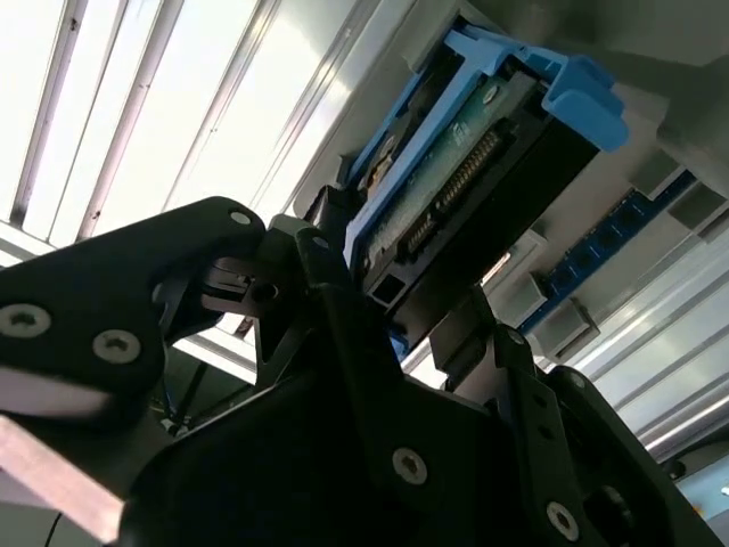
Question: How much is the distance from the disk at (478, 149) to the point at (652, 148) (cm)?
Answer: The distance is about 19.5 centimeters.

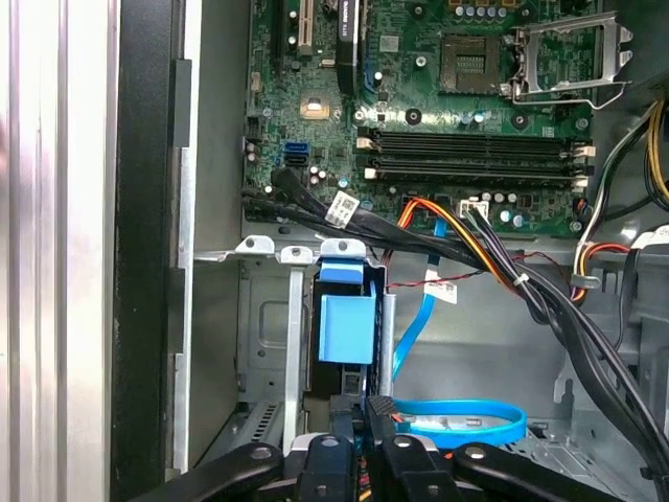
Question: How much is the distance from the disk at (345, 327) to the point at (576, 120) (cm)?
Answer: The distance is about 24.3 centimeters.

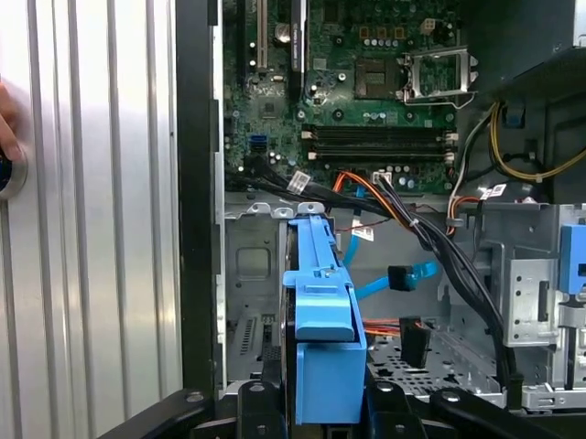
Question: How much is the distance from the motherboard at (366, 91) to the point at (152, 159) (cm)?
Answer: The distance is about 23.7 centimeters.

